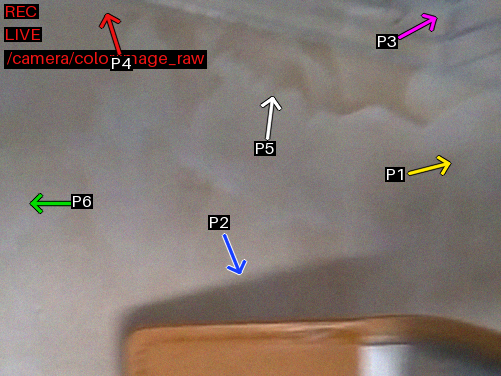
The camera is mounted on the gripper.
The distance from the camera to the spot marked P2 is 17cm.
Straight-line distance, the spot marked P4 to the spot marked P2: 7cm.
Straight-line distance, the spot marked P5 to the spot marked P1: 6cm.
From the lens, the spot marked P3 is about 19cm away.
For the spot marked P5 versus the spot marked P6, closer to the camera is the spot marked P6.
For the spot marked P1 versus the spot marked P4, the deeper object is the spot marked P1.
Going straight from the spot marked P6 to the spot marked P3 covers 12cm.
